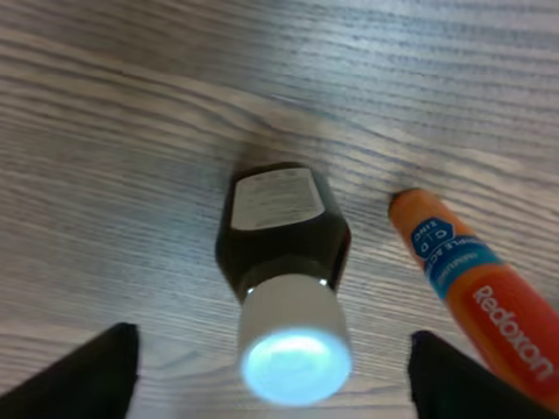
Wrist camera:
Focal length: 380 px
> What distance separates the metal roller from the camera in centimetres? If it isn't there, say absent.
absent
> Work out how far pixel (167, 371) is from the camera's viewpoint. (Unit: centimetres)
About 24.3 centimetres.
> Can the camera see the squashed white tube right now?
nope
> What is the depth separation between pixel (482, 327) and pixel (426, 257), the farther of the two in centimetres?
Roughly 3.6 centimetres farther from the camera.
> Report the depth value at the orange tube. (Unit: centimetres)
If it isn't there, say absent.
About 12.3 centimetres.
